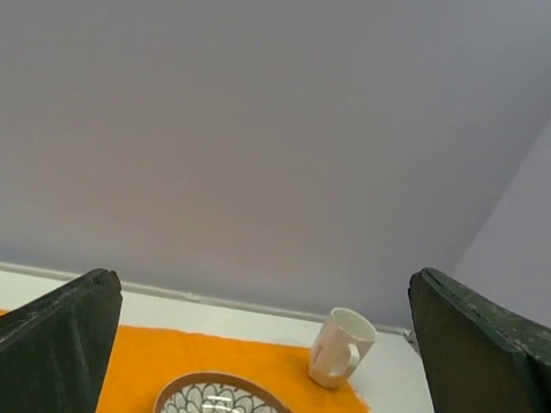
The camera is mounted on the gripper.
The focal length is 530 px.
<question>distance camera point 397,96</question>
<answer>Depth: 87.8 cm.</answer>
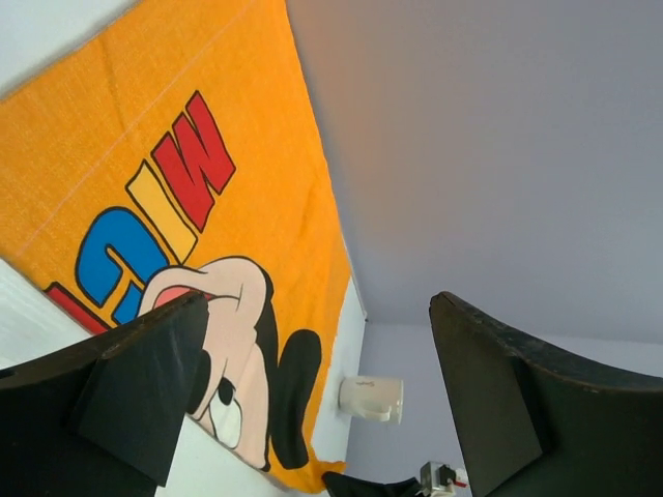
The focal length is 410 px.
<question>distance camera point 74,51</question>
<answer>Depth: 20.7 cm.</answer>
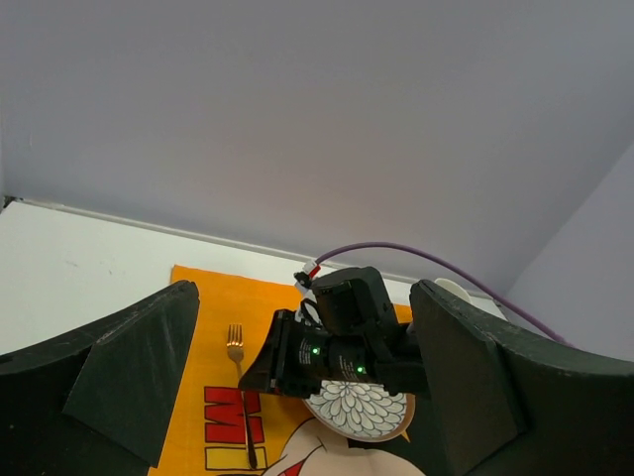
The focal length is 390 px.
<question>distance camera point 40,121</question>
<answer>Depth: 61.9 cm.</answer>
